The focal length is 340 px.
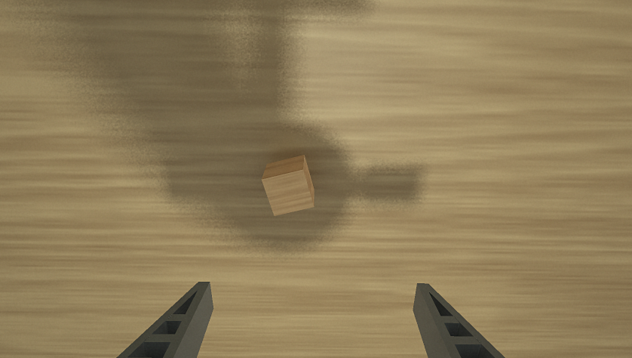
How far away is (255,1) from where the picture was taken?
0.632ft

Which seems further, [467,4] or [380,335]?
[380,335]

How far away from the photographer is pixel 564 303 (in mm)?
285

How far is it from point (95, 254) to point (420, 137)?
25.9 cm

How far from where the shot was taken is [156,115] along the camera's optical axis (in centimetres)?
21.9

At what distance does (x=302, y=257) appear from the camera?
0.867 feet

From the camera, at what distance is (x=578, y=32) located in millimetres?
200

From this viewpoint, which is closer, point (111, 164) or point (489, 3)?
point (489, 3)

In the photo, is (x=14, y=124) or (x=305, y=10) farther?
(x=14, y=124)

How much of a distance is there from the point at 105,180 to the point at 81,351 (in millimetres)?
180

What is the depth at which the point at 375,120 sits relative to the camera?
0.221m

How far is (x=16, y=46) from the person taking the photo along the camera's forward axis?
0.202 meters

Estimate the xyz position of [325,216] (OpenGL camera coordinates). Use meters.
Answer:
(0.007, -0.028, -0.250)

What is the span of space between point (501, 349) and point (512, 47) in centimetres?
26.1

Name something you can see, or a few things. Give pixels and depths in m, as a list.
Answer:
- cube (289, 185): 0.210 m

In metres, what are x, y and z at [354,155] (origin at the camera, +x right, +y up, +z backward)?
(0.026, 0.016, -0.230)

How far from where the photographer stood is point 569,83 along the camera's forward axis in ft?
0.695

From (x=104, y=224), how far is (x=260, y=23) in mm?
185
